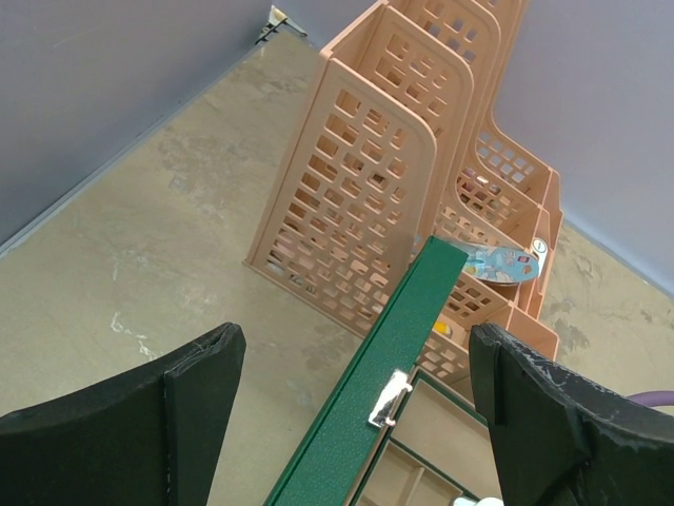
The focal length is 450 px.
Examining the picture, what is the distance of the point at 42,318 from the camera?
1.319ft

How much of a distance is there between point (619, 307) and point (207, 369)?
27.44 inches

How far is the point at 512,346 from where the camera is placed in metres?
0.116

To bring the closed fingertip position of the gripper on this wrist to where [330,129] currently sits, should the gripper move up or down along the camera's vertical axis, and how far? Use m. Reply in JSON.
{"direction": "up", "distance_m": 0.107}

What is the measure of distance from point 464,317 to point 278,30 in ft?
1.636

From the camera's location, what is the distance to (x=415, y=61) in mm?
319

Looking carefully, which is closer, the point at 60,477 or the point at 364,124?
the point at 60,477

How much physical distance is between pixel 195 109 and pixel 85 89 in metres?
0.132

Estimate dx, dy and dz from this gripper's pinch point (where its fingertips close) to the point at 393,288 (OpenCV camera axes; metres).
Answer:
(0.041, 0.004, 0.239)

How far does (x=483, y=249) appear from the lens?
0.492m

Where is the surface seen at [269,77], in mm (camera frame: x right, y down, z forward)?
(-89, -235, 621)

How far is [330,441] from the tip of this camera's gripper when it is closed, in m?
0.091

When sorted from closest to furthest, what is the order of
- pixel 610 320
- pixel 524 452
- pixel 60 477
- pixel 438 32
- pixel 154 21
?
1. pixel 60 477
2. pixel 524 452
3. pixel 438 32
4. pixel 154 21
5. pixel 610 320

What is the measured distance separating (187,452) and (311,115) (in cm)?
22.9

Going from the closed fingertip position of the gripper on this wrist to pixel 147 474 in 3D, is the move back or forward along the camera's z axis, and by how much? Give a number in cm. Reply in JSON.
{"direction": "back", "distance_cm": 5.8}

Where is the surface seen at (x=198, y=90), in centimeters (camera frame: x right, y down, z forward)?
(-17.0, -20.2, 58.3)

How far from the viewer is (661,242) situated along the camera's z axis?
2.164 feet

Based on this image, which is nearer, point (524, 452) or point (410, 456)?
point (524, 452)

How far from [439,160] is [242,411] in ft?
0.918

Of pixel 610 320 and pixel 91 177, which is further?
pixel 610 320

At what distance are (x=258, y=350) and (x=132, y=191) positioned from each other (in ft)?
0.679

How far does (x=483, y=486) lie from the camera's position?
40.8cm

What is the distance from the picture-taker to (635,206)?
2.090 feet

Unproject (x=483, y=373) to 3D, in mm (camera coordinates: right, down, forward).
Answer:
(44, 36, 132)

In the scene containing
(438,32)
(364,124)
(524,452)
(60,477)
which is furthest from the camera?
(438,32)

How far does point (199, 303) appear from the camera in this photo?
448 mm

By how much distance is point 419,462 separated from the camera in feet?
1.263
